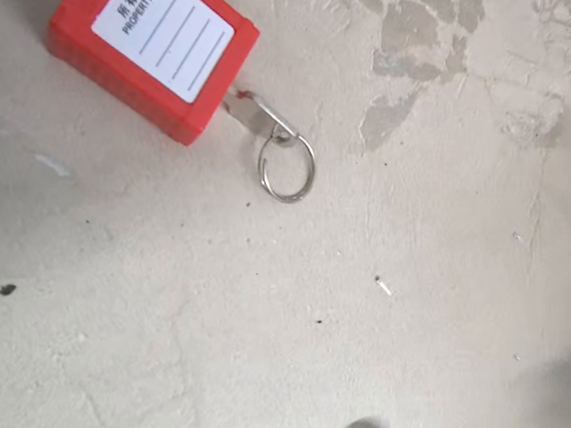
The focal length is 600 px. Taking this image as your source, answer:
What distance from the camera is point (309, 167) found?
0.229 metres

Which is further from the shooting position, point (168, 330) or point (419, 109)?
point (419, 109)

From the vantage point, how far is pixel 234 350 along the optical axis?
21.1 cm

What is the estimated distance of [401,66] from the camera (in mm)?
250

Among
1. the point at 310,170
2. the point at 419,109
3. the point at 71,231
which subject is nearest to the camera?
the point at 71,231

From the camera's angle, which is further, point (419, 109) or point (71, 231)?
point (419, 109)

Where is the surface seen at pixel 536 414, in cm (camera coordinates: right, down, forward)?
(12.0, 9.0, 26.2)

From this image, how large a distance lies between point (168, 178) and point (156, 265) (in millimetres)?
27

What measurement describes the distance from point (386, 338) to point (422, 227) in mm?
47

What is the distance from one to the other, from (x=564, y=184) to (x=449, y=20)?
0.309 feet

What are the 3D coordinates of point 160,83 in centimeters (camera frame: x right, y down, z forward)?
(-3.3, -3.3, 19.2)

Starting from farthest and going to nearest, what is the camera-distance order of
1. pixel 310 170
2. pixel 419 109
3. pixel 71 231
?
pixel 419 109 → pixel 310 170 → pixel 71 231

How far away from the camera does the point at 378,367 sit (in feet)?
0.758

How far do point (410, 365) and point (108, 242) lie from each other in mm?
119

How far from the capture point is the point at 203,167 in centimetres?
21.5

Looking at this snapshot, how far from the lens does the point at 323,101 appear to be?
23.5 cm

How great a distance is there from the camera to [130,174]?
206 mm

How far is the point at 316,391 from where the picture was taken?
0.220 m

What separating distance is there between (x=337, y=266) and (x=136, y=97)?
8.5 cm

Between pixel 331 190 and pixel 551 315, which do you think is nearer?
pixel 331 190

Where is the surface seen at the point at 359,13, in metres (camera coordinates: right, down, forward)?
(0.031, -0.072, 0.245)

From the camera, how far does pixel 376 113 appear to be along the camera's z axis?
0.244 meters

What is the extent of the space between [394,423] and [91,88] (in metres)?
0.152
